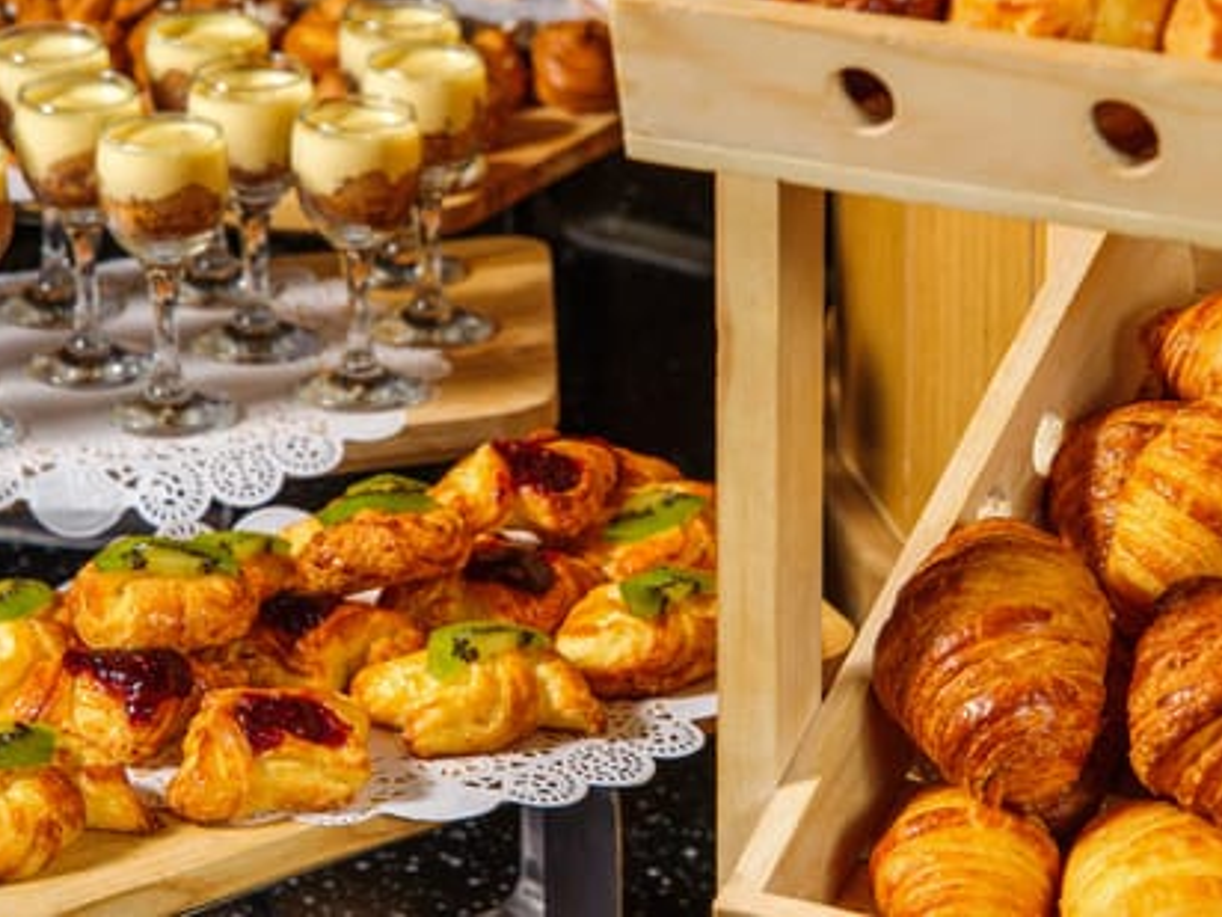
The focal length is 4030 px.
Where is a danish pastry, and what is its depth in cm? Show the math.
Position in the image: (271, 755)
Endpoints: (176, 773), (369, 734)
Apparent span = √((369 - 176)² + (773 - 734)²) = 197 px
Actual span ≈ 6.1 cm
Distance = focal length · actual span / apparent span = 4030 · 6.1 / 197 = 124.8 cm
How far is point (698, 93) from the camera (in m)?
0.972
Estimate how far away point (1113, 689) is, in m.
1.061
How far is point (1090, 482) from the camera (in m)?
1.135
